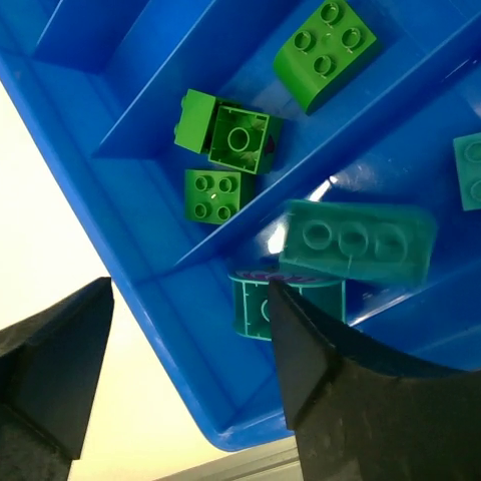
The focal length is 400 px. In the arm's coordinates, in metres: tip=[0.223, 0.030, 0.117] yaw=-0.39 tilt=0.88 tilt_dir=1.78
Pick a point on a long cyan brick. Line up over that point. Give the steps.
Long cyan brick: pixel (356, 241)
Spot straight below the gripper: (293, 245)
Offset right in the picture ≈ 0.044 m
Offset up in the picture ≈ 0.013 m
Picture right, in the arm's axes = (cos(yaw), sin(yaw)) = (cos(-0.39), sin(-0.39)) = (0.925, -0.380)
Picture up, in the arm's axes = (-sin(yaw), cos(yaw)) = (0.380, 0.925)
Move = offset right · picture right + offset up · picture up = 0.044 · (0.925, -0.380) + 0.013 · (0.380, 0.925) = (0.046, -0.005) m
Target = tip + move = (0.223, 0.030) + (0.046, -0.005) = (0.269, 0.025) m
Distance to move = √(0.046² + (-0.005)²) = 0.046 m
Lined up already (within 0.02 m)? 0.046 ≥ 0.02, so no
